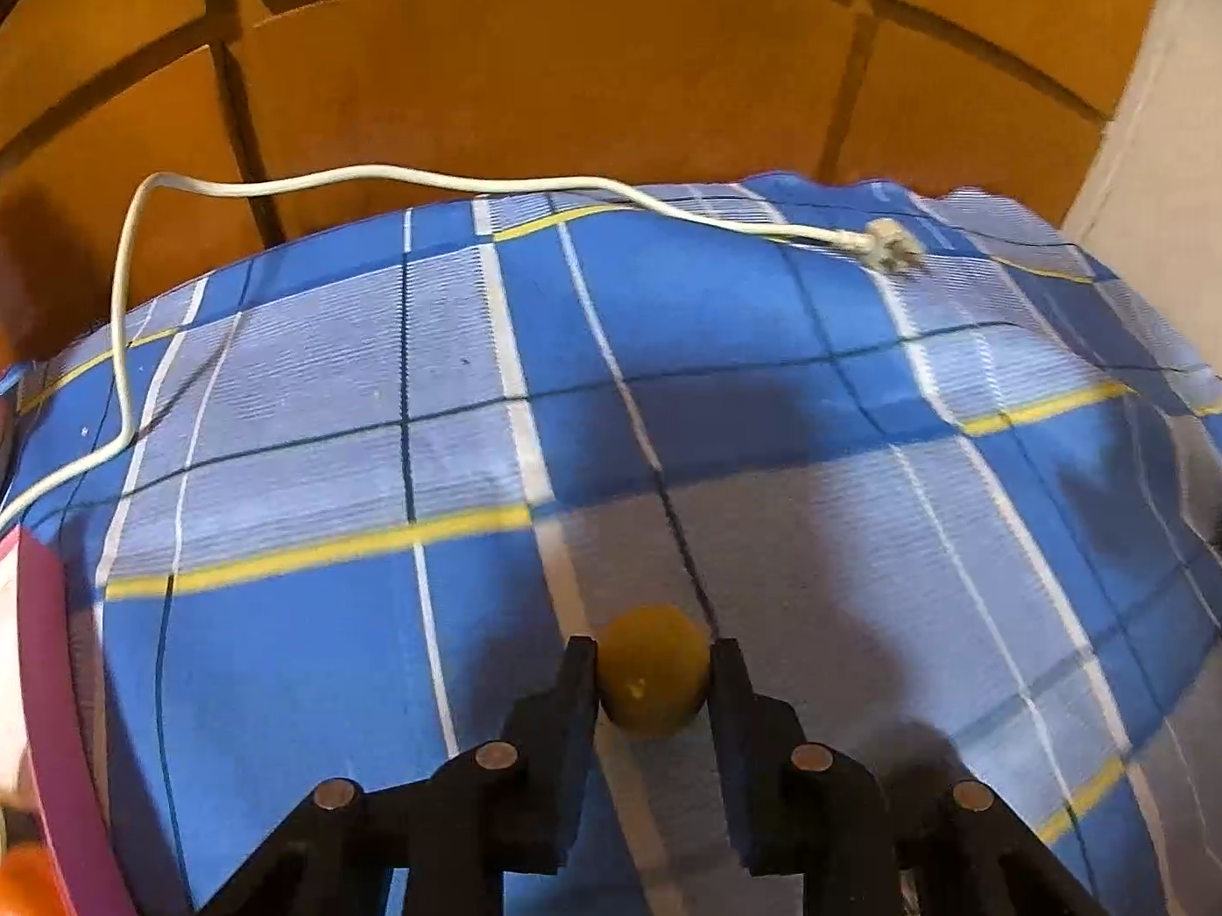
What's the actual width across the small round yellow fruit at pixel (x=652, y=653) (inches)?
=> 1 inch.
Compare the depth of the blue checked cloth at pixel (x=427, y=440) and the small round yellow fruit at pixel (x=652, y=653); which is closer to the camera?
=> The small round yellow fruit.
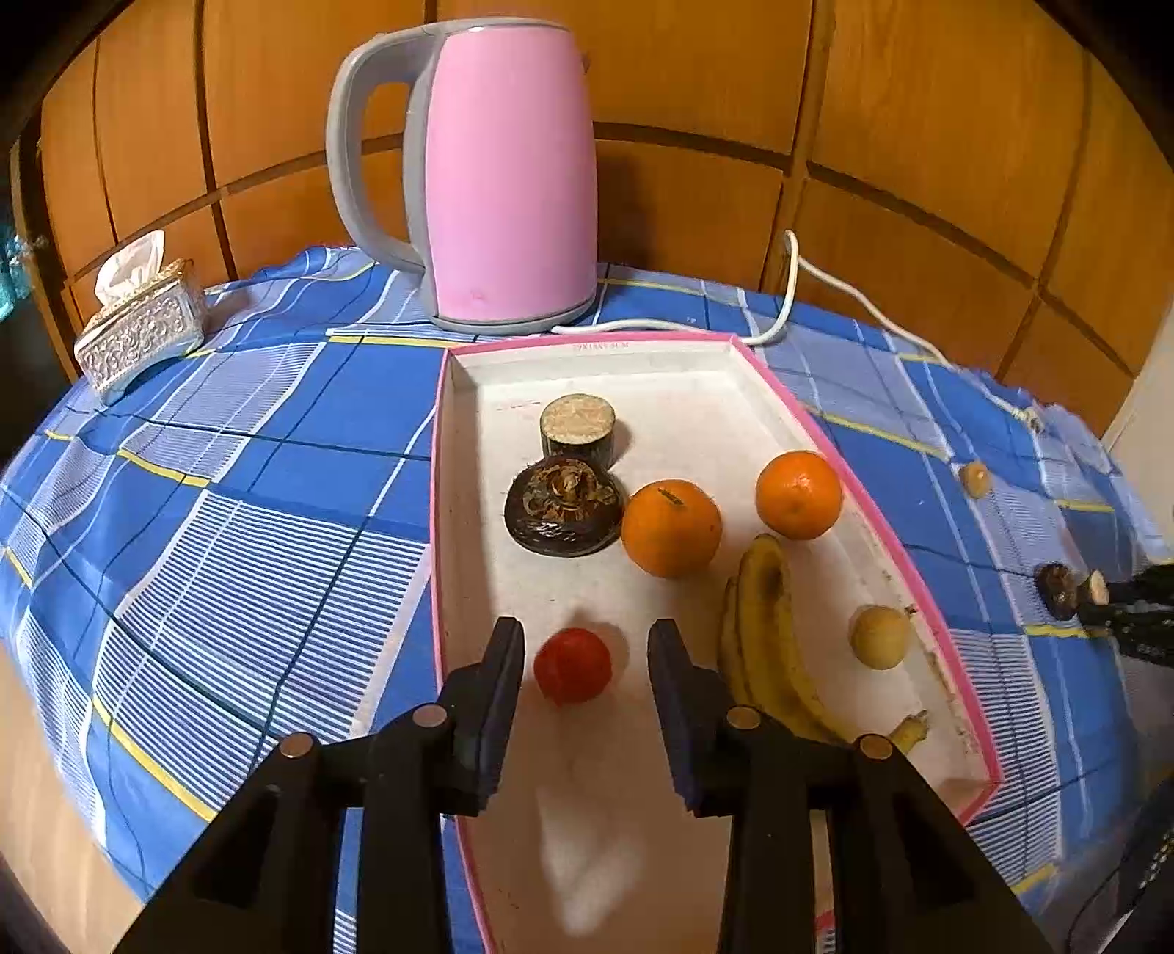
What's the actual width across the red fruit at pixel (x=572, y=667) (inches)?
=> 1 inch.
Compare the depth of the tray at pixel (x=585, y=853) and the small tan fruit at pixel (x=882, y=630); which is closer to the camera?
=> The tray.
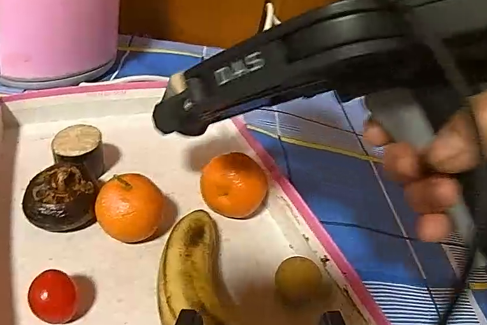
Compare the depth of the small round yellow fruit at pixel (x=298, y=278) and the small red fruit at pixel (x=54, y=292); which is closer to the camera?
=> The small red fruit.
